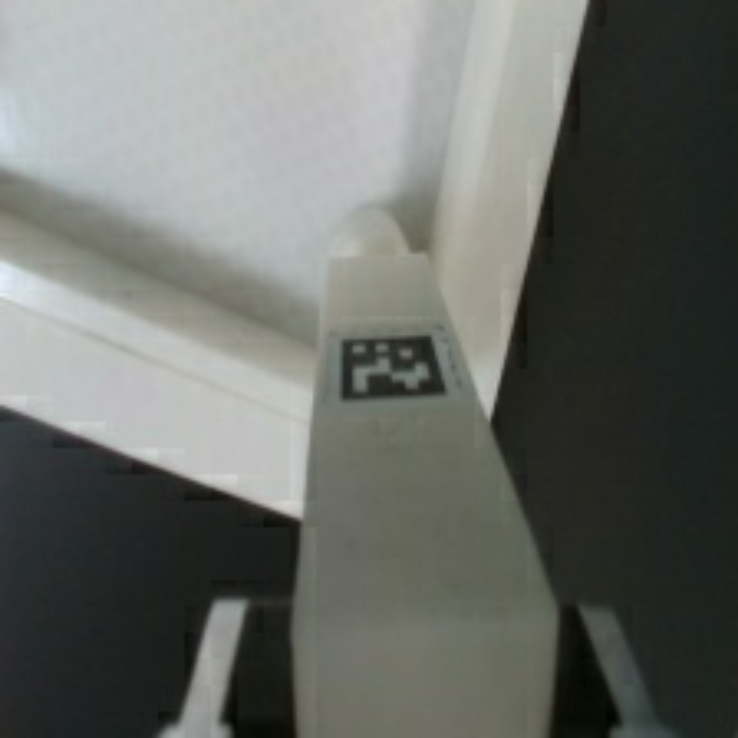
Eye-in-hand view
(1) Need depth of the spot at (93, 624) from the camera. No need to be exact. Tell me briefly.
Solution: 0.22 metres from the camera.
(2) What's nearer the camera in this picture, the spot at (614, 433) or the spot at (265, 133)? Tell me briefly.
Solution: Going with the spot at (265, 133).
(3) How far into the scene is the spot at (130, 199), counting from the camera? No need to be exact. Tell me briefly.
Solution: Approximately 0.18 metres.
